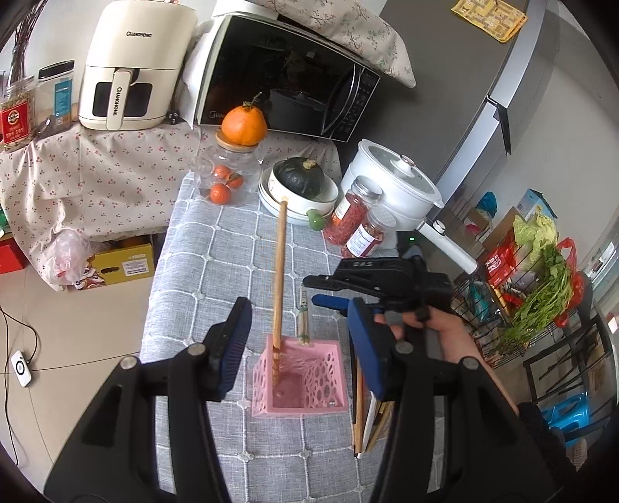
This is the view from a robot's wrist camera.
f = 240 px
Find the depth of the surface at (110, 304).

48.3 cm.

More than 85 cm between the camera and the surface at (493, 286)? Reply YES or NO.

NO.

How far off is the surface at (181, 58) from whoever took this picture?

34.6 cm.

